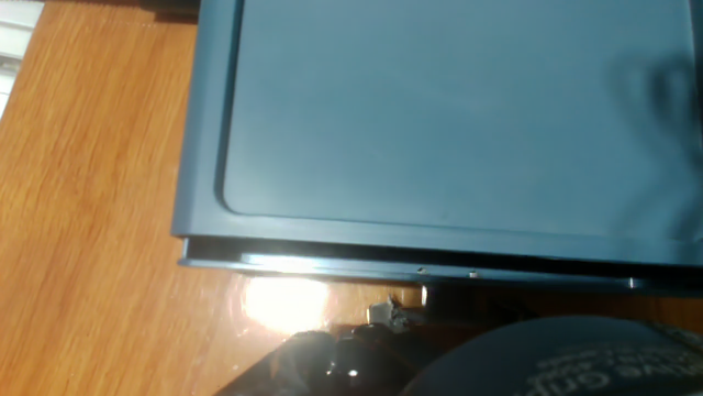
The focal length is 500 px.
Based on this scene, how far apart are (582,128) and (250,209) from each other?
0.123 meters

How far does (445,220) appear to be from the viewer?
0.172 m

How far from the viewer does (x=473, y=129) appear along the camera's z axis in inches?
7.11

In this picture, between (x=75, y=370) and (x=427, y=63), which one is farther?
(x=75, y=370)

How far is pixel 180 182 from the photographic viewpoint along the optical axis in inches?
6.59

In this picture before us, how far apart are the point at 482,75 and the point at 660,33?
0.234ft

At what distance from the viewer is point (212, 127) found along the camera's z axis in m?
0.172

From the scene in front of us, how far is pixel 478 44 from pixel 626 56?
0.184 feet

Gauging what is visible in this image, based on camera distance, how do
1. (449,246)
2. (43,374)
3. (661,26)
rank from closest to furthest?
1. (449,246)
2. (661,26)
3. (43,374)

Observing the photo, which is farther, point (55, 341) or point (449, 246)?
point (55, 341)

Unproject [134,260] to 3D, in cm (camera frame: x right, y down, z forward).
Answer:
(-10.6, 2.8, 23.7)

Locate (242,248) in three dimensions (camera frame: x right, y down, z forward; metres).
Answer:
(-0.044, 0.017, 0.185)

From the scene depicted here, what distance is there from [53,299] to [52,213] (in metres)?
0.041

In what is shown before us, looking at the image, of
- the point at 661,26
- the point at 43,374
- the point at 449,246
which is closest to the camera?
the point at 449,246

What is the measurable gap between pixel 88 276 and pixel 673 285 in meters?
0.251

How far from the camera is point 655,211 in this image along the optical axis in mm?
176

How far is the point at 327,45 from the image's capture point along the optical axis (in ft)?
0.607

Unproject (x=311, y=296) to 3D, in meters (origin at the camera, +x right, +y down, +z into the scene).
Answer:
(-0.022, 0.045, 0.235)

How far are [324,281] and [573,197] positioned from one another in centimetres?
11.7

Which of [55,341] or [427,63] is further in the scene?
[55,341]

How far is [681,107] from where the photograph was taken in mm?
185

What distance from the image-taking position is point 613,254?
0.172m

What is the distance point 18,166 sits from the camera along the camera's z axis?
0.245 m
